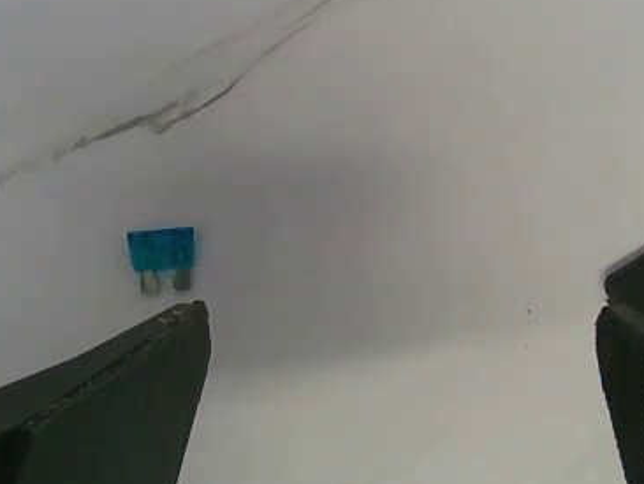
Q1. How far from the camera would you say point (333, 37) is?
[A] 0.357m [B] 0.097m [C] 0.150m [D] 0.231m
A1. [D]

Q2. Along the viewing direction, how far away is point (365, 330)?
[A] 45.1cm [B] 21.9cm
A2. [B]

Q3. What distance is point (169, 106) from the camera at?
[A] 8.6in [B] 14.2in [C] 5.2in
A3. [A]

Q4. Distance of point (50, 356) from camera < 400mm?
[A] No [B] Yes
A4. [B]

